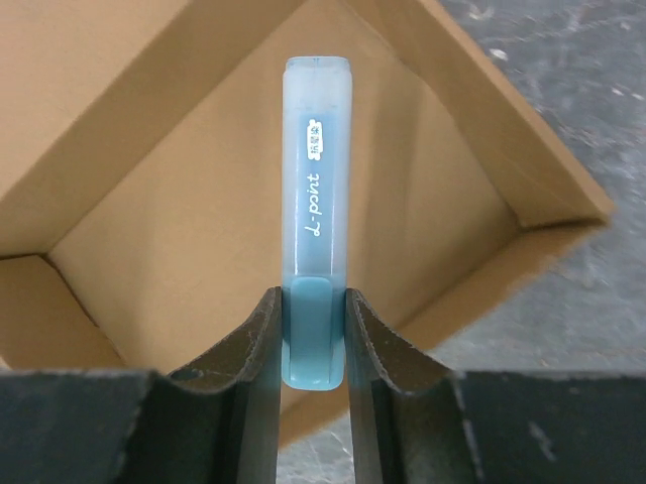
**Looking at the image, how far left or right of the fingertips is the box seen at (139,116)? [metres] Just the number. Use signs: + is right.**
-0.094

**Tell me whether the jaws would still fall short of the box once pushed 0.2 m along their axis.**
no

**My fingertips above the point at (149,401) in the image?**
yes

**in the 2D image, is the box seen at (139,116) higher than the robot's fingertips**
yes

